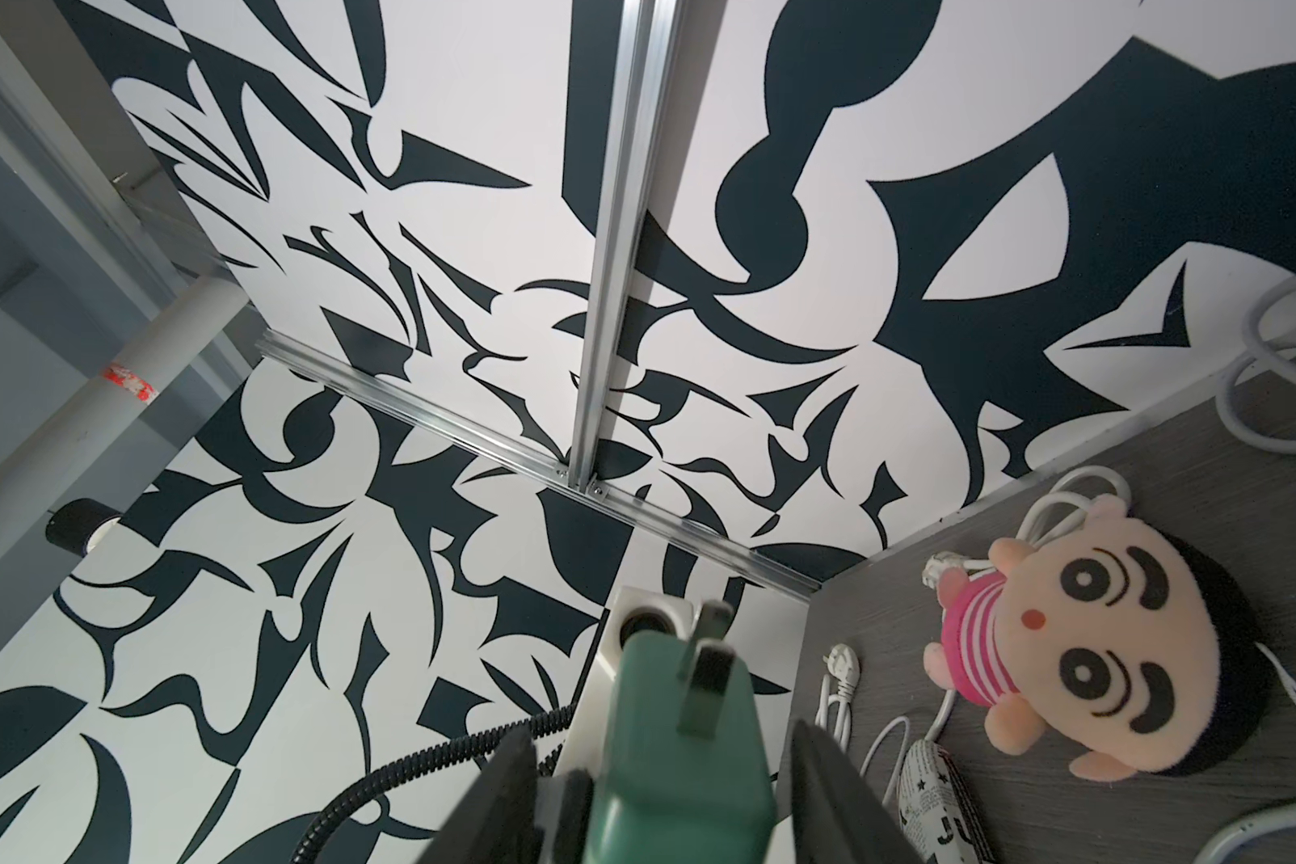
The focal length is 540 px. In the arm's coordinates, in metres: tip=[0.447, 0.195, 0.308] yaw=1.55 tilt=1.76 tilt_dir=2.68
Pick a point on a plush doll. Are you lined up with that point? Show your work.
Plush doll: pixel (1102, 642)
Where the gripper would land if lowered vertically: right of the picture
Offset right in the picture: about 0.052 m, ignoring height (the point only appears left of the landing spot because of the viewpoint)
Offset up in the picture: about 0.166 m
Picture right, in the arm's axes = (cos(yaw), sin(yaw)) = (cos(1.55), sin(1.55)) = (0.021, 1.000)
Picture up, in the arm's axes = (-sin(yaw), cos(yaw)) = (-1.000, 0.021)
Move = offset right * picture right + offset up * picture up = 0.052 * (0.021, 1.000) + 0.166 * (-1.000, 0.021) = (-0.165, 0.055) m
Target = tip + move = (0.447, 0.195) + (-0.165, 0.055) = (0.282, 0.250) m
Distance to move = sqrt((-0.165)^2 + 0.055^2) = 0.174 m
Lined up (within 0.02 m)? 0.174 >= 0.02, so no
